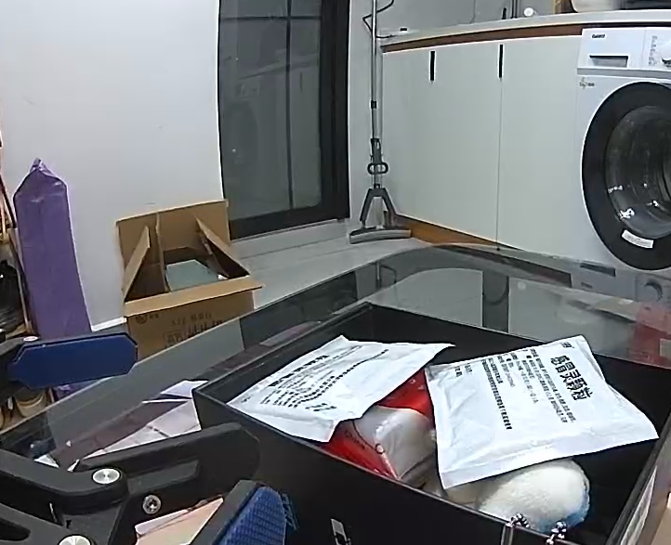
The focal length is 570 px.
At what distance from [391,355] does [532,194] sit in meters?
1.724

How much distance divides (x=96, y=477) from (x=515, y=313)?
43.9 centimetres

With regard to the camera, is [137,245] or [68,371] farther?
[137,245]

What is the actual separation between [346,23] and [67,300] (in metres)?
1.729

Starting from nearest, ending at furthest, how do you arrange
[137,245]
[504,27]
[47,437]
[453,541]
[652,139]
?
1. [453,541]
2. [47,437]
3. [652,139]
4. [137,245]
5. [504,27]

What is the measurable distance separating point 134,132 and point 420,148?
124.1 centimetres

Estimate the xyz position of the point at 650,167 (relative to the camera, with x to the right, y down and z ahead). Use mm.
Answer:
(841, -309, 1377)

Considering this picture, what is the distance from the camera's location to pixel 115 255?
5.128 feet

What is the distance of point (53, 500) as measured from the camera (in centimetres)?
11.5

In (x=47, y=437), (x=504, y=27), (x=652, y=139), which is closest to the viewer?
(x=47, y=437)

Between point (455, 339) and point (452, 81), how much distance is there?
2004 millimetres

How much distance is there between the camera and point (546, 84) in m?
1.659

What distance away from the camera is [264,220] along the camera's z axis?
250.2cm

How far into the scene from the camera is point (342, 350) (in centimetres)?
27.1

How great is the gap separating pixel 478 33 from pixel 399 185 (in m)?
0.796

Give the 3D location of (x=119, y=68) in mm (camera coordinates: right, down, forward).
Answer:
(-637, -559, 1446)

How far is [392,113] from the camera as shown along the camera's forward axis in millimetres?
2462

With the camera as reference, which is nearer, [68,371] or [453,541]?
[453,541]

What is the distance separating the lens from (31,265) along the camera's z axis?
118.3 centimetres

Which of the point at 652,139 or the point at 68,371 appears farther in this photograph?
the point at 652,139

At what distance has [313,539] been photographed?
20.6 centimetres

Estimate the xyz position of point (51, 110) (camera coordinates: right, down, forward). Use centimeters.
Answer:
(-80.9, -44.0, 138.6)

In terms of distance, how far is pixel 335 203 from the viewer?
2.608m
